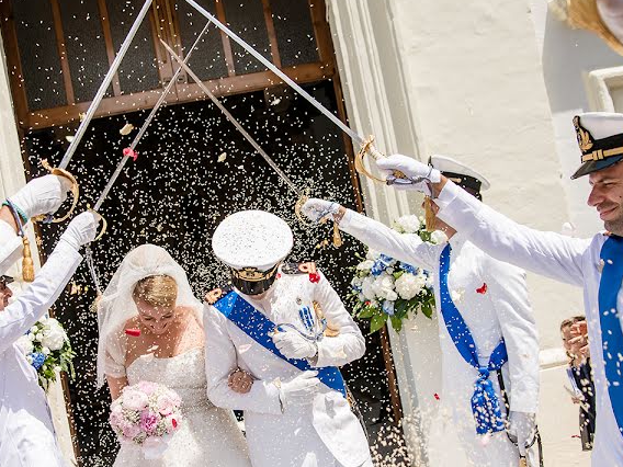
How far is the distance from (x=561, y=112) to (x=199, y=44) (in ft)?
9.47

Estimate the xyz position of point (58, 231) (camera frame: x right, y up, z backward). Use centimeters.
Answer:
(-204, 1, -726)

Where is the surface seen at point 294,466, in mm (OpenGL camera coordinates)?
(-89, -1211, -4759)

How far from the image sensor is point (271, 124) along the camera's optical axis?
7.95m

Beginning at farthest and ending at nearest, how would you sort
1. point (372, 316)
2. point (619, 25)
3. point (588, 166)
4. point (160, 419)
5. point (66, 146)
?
point (66, 146) > point (372, 316) > point (160, 419) > point (588, 166) > point (619, 25)

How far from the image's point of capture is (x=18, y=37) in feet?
23.5

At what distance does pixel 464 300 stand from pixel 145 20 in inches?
153

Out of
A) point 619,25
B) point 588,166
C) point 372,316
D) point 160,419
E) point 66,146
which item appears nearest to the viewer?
point 619,25

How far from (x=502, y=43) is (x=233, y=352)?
3.46m

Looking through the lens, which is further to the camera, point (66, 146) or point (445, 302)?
point (66, 146)

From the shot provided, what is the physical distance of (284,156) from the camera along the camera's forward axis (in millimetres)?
7937

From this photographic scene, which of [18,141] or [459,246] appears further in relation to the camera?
[18,141]

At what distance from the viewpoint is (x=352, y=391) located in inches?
295

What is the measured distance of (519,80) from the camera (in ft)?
22.8

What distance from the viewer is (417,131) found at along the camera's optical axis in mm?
6718

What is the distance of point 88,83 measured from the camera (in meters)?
7.24

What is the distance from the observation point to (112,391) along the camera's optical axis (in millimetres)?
5250

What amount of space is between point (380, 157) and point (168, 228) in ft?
15.0

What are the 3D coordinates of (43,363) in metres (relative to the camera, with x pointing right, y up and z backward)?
(-1.64, -0.80, -5.51)

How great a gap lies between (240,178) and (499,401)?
4101 millimetres

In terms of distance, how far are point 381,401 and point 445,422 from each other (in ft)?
3.09

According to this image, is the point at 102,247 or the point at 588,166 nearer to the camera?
the point at 588,166

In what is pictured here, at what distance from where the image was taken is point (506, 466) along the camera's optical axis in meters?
4.74
